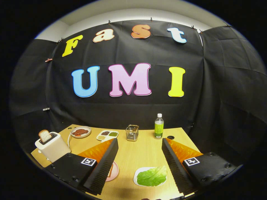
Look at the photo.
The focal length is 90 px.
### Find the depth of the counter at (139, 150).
Around 19.0 in.

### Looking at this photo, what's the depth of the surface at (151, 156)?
The camera is 16.0 in from the surface at (151, 156).

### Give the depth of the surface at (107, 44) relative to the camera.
The surface at (107, 44) sits about 28.4 in away.

